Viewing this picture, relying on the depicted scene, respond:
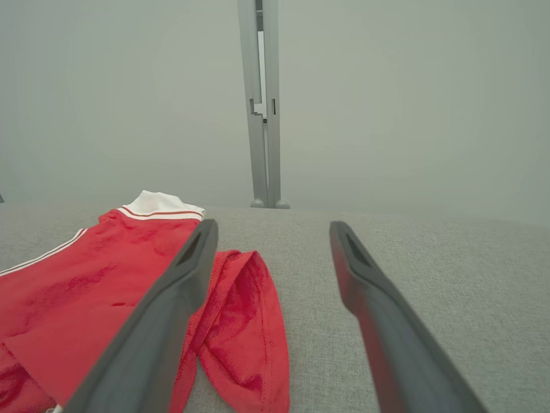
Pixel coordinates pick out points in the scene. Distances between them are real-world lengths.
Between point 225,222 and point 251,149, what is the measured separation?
0.34 metres

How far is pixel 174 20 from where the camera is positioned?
1.986ft

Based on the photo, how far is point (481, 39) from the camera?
0.54m

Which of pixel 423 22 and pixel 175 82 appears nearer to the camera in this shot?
pixel 423 22

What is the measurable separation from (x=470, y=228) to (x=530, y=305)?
14.6cm

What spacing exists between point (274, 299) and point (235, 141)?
20.92 inches

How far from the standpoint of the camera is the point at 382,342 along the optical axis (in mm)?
66

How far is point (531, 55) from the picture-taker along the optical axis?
0.53 metres

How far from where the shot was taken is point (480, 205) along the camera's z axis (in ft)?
2.23

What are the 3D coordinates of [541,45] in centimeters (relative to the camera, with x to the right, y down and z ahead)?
(49.9, -30.1, 52.3)

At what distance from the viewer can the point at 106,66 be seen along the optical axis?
2.213 ft

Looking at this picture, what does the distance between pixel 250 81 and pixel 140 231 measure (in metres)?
0.44

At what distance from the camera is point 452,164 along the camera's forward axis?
650 millimetres

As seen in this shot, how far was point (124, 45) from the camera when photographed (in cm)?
64.5

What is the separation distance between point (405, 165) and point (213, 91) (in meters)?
0.48

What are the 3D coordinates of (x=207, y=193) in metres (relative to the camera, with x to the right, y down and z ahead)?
(-0.190, -0.037, 0.791)

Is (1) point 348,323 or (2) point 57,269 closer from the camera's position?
(1) point 348,323

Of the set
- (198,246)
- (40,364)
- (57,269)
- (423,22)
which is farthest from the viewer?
(423,22)

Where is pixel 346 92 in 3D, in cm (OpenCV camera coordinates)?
(15.6, -24.6, 61.7)

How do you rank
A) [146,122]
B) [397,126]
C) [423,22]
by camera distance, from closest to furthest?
[423,22] < [397,126] < [146,122]

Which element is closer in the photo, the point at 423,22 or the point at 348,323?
the point at 348,323

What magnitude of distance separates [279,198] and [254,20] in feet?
1.35

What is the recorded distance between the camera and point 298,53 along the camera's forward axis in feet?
1.96
